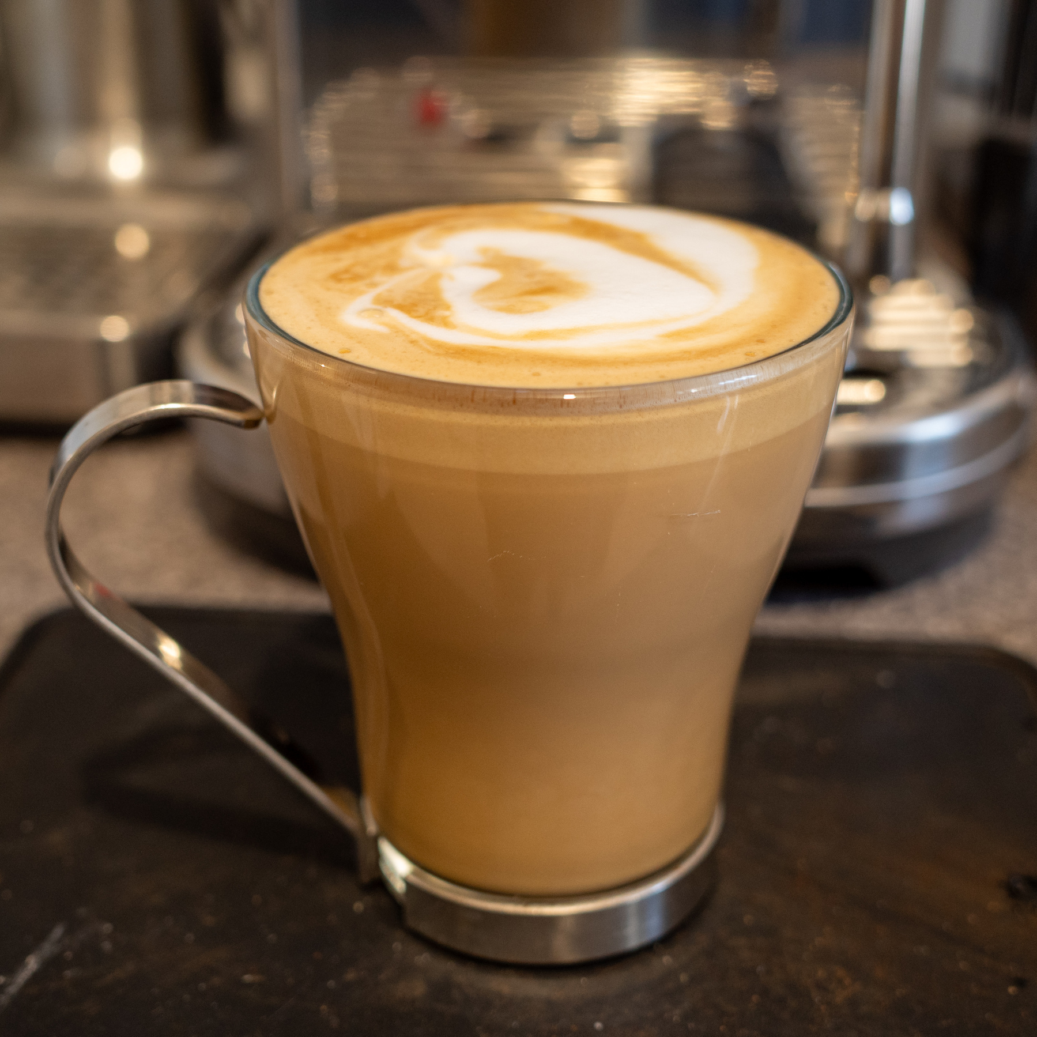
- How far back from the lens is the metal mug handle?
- 27.0 centimeters
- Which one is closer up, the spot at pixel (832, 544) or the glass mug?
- the glass mug
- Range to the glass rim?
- 22.3 centimeters
